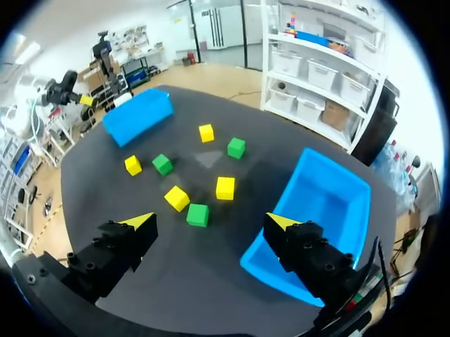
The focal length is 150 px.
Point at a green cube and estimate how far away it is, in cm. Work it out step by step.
Position in the image: (197, 214)
Edge pixels: (187, 213), (208, 216)
Apparent span = sqrt((208 - 187)^2 + (216 - 213)^2) = 21 px
Actual span: about 3.4 cm
Depth = focal length * actual span / apparent span = 150 * 3.4 / 21 = 24.3 cm
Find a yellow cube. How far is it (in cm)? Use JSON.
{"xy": [176, 198], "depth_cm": 24.8}
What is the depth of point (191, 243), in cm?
22.3
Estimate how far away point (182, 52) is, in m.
3.63
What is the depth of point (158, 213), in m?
0.26
